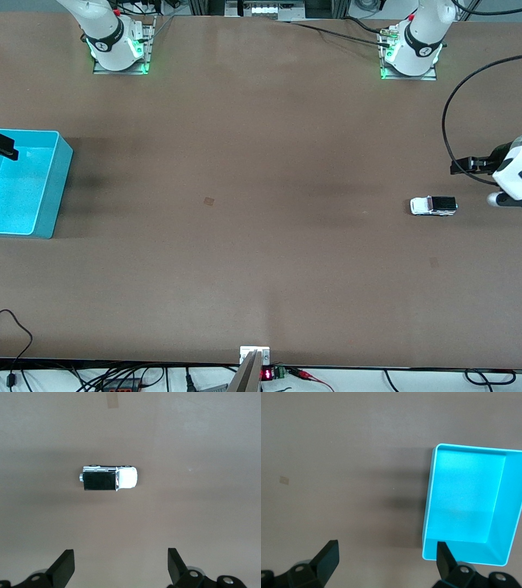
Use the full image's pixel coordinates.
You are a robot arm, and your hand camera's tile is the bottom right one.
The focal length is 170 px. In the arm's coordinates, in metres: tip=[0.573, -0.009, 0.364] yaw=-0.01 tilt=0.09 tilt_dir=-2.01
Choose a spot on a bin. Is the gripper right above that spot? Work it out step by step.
Bin: pixel (516, 510)
Where the gripper would land: (399, 481)
Gap right in the image ~ 0.308 m
Gap up in the image ~ -0.062 m
Image right, in the arm's axes = (cos(yaw), sin(yaw)) = (cos(-0.01), sin(-0.01)) = (1.000, -0.010)
Image up, in the arm's axes = (-sin(yaw), cos(yaw)) = (0.010, 1.000)
Move = gap right * image right + gap up * image up = 0.308 * (1.000, -0.010) + (-0.062) * (0.010, 1.000) = (0.307, -0.065) m
New position = tip + move = (0.573, -0.009) + (0.307, -0.065) = (0.880, -0.074) m
Distance to move = sqrt(0.307**2 + (-0.065)**2) = 0.314 m
Lined up (within 0.02 m)? 0.314 >= 0.02, so no
